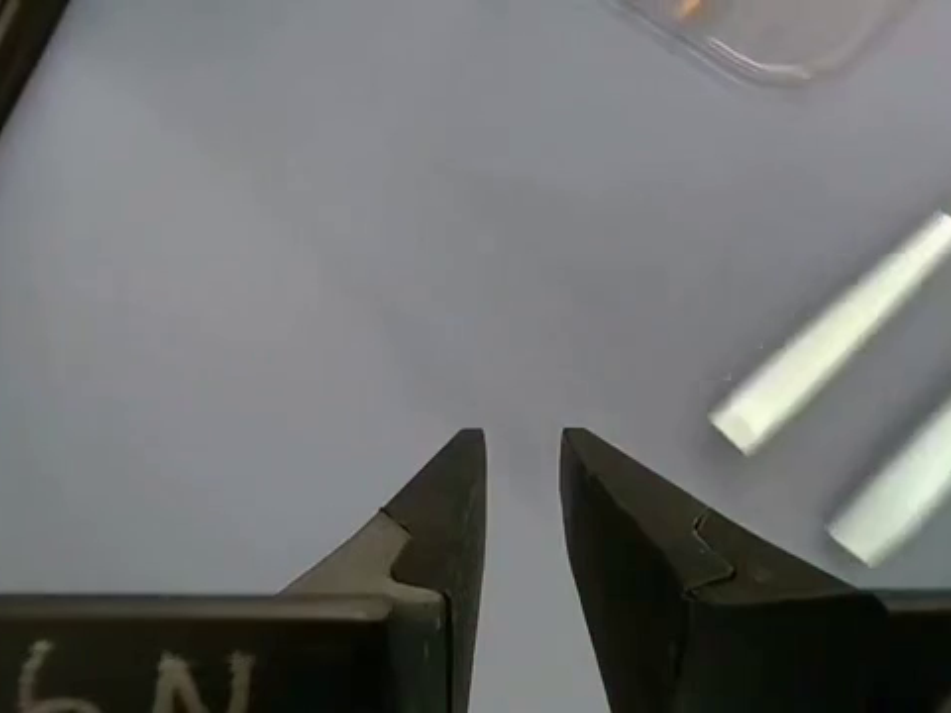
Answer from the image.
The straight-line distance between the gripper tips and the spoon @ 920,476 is 136 millimetres.
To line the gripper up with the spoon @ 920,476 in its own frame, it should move 115 millimetres to the right and 40 millimetres down.
